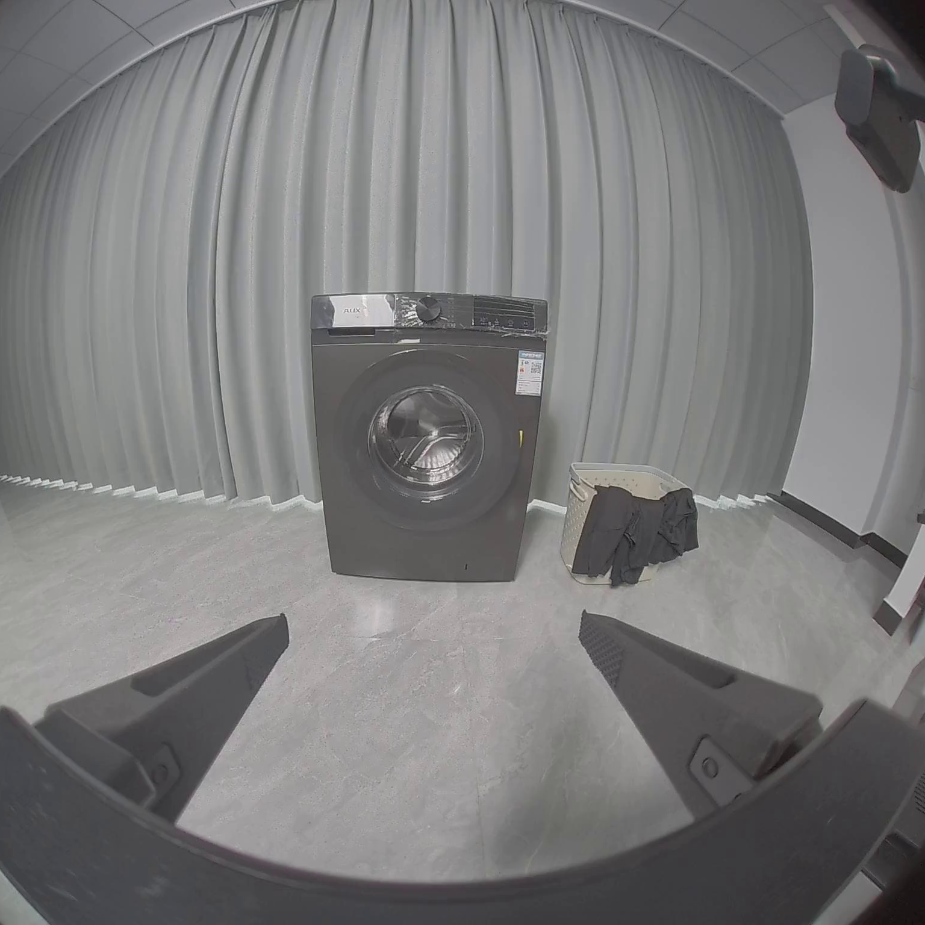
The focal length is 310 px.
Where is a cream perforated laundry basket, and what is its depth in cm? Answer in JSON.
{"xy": [642, 480], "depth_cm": 104.4}
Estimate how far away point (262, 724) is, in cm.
48.7
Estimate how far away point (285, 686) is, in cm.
58.5
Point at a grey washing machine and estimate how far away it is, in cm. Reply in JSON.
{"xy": [425, 383], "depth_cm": 76.4}
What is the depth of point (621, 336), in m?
1.19
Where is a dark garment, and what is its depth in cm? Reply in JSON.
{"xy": [630, 531], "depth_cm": 77.9}
